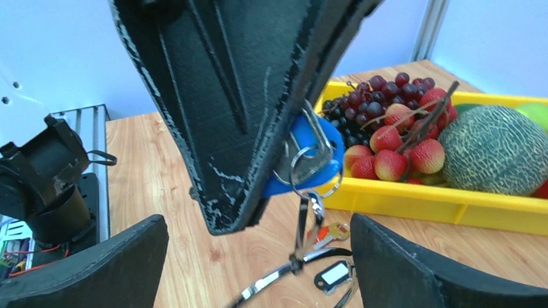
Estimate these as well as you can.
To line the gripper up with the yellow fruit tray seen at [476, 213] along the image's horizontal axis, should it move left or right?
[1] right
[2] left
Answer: [1] right
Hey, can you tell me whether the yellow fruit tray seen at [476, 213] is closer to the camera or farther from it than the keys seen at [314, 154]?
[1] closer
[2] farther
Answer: [2] farther
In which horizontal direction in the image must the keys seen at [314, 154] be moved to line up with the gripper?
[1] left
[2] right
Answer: [1] left
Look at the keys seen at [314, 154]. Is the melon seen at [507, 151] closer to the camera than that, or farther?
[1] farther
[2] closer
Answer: [1] farther
